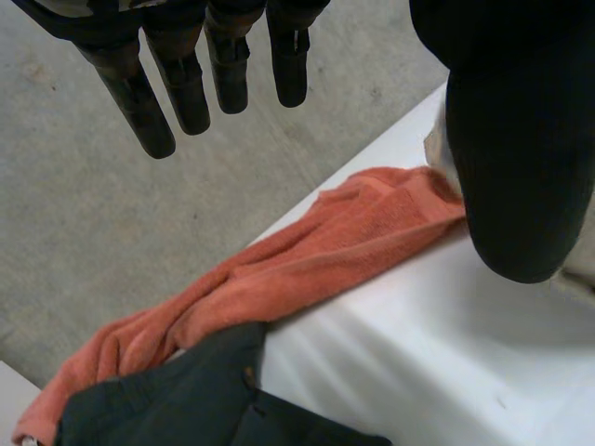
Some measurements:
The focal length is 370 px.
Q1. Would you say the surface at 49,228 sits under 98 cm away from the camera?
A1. yes

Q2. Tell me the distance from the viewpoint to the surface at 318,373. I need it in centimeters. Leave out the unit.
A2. 28.5

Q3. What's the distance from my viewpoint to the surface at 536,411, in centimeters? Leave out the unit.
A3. 17.7

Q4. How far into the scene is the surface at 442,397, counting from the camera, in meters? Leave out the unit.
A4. 0.211

